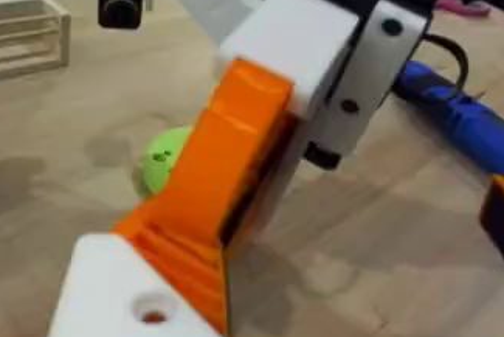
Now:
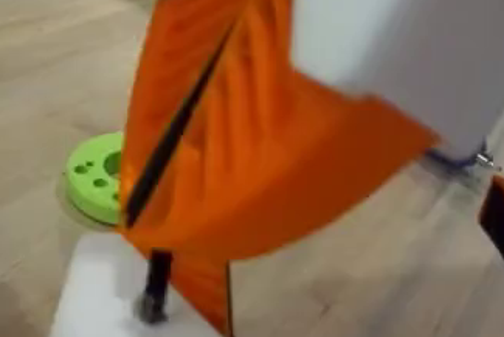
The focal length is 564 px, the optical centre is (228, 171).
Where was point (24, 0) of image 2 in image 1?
out of view
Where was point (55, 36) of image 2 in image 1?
[142, 30]
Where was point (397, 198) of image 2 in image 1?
[467, 223]
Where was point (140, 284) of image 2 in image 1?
moved
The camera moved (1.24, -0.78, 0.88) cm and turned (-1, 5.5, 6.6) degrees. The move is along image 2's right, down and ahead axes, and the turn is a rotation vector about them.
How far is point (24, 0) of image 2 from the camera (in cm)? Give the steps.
Same point in image 1: out of view, so can't triangulate
Estimated depth ≈ 63.3 cm
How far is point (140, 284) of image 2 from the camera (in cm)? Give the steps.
Same point in image 1: it moved, so can't triangulate
Estimated depth ≈ 11.5 cm
